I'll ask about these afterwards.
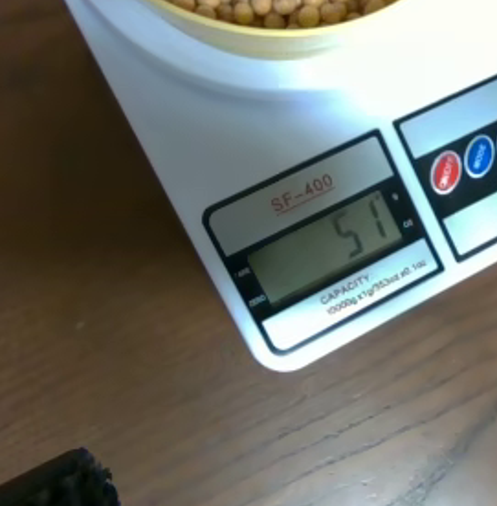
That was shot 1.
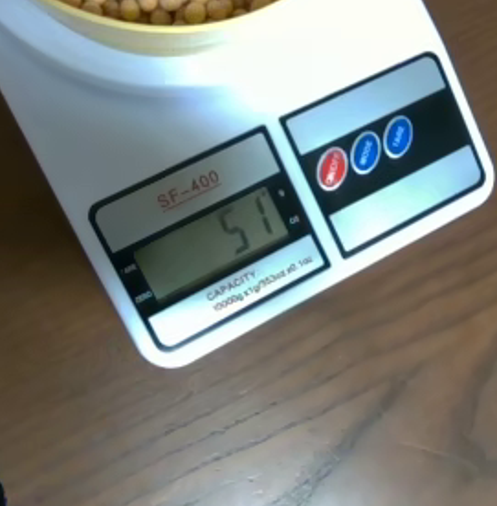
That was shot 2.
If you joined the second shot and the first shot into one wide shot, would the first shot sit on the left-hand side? Yes
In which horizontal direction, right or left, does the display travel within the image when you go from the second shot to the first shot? Right
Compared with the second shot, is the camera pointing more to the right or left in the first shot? Left
